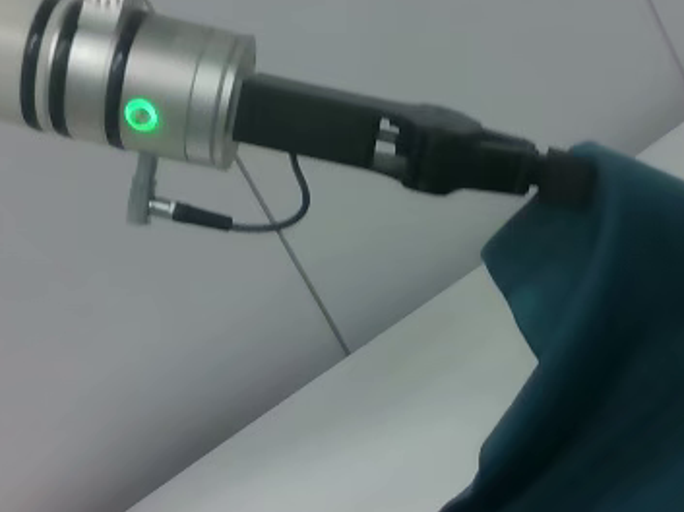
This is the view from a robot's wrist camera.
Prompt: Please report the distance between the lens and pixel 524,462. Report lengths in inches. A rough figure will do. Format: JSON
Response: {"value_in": 23}

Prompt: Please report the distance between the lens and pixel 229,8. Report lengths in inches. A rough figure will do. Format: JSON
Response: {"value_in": 35}

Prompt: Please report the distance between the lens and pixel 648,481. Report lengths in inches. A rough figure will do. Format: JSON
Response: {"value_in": 20}

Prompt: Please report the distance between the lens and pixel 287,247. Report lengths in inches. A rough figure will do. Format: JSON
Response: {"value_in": 36}

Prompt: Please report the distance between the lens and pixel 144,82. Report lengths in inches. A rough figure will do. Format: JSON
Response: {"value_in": 20}

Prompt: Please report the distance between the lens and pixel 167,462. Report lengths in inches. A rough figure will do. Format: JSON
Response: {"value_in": 35}

